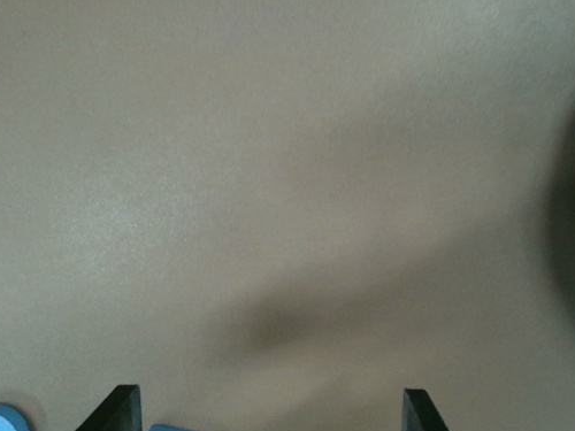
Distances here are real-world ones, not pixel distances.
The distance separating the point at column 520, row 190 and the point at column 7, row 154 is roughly 22.2 cm.
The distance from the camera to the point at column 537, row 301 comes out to 18.9 cm.
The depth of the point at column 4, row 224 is 20.4 cm.
